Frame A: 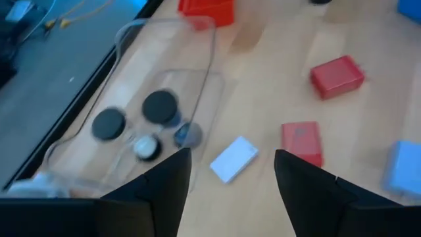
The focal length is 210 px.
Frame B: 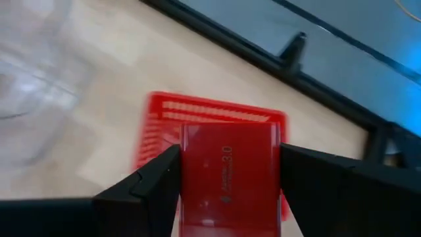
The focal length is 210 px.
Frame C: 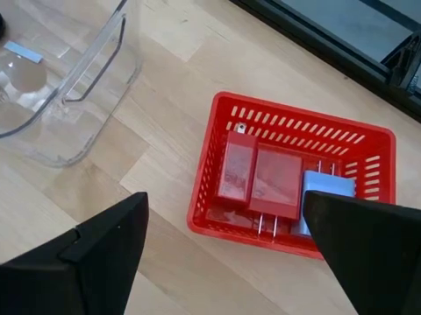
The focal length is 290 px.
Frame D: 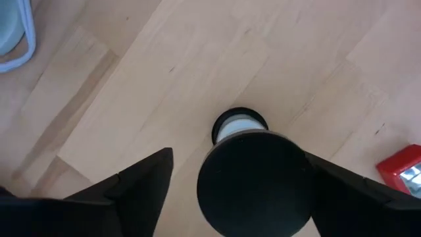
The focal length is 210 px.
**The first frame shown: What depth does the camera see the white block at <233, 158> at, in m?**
0.291 m

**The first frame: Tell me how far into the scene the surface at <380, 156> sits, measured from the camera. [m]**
0.260 m

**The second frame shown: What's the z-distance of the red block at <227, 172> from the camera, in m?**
0.091 m

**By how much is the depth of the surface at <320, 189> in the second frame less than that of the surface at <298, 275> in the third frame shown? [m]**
0.184 m

